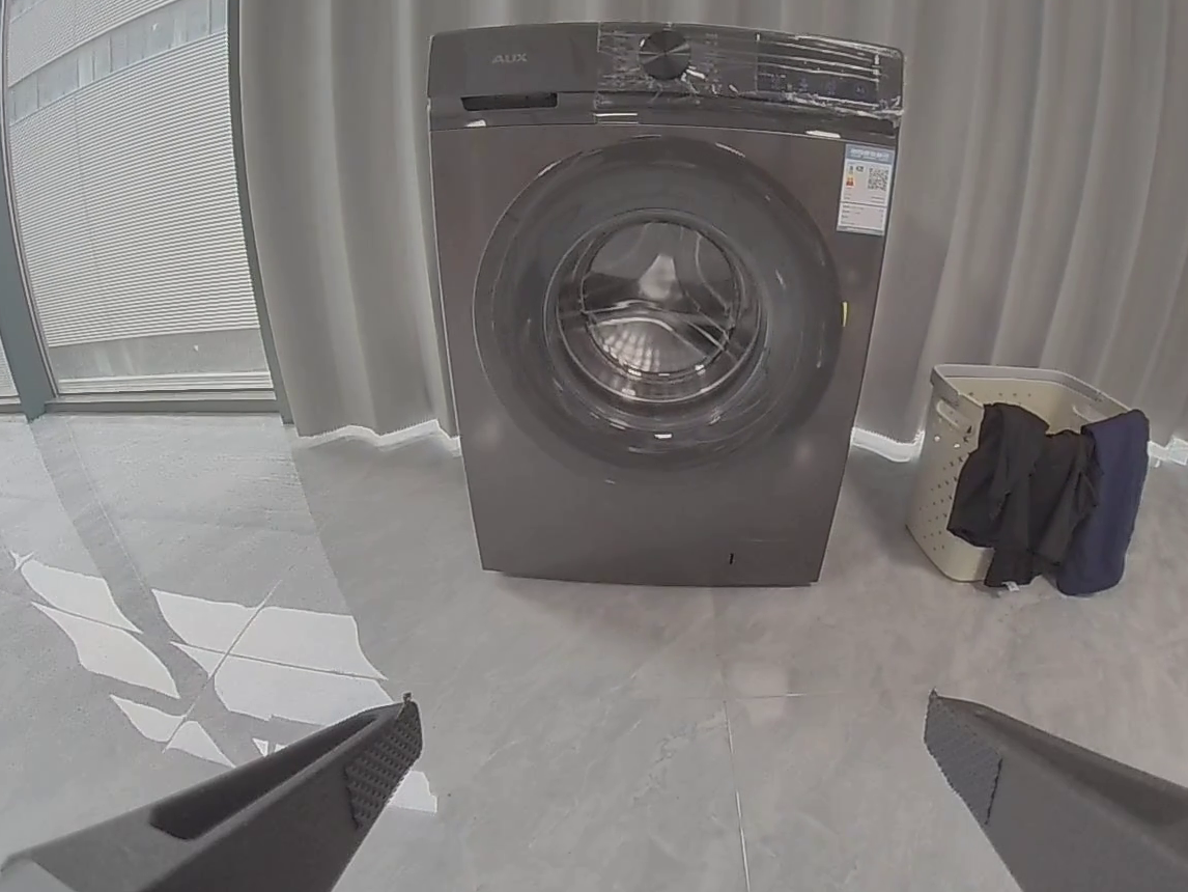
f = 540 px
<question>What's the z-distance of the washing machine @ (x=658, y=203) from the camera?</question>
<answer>~25.2 in.</answer>
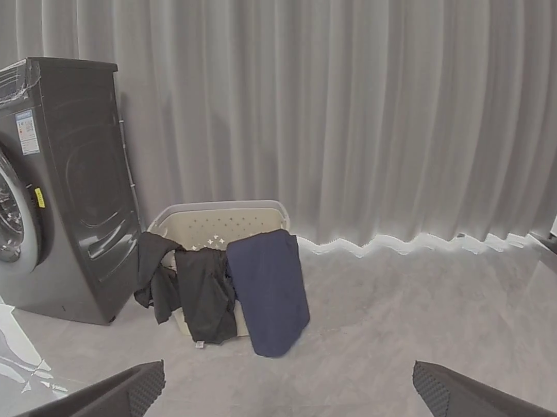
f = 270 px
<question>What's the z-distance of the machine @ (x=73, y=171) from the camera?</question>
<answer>~25.1 in.</answer>
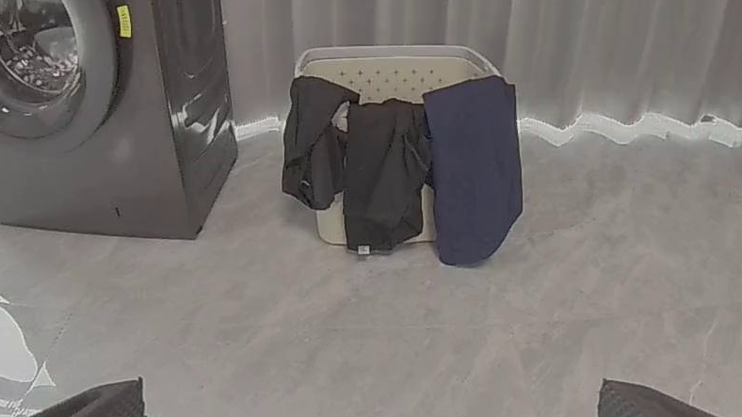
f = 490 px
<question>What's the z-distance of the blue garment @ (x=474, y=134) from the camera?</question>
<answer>~33.4 in.</answer>
